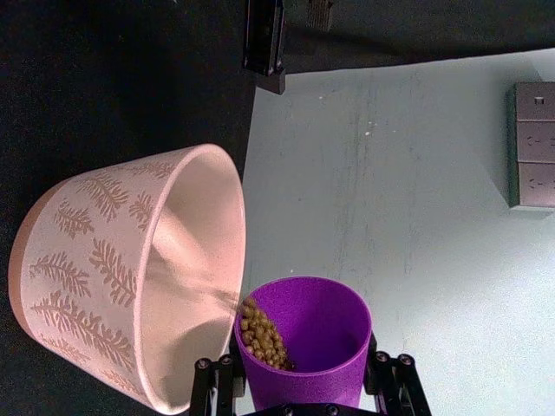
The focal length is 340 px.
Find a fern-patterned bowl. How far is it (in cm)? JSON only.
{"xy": [127, 257], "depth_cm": 12.4}
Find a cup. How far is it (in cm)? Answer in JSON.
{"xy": [323, 321], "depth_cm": 16.1}
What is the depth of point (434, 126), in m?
0.761
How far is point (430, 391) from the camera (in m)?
0.656
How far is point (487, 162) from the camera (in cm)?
72.7
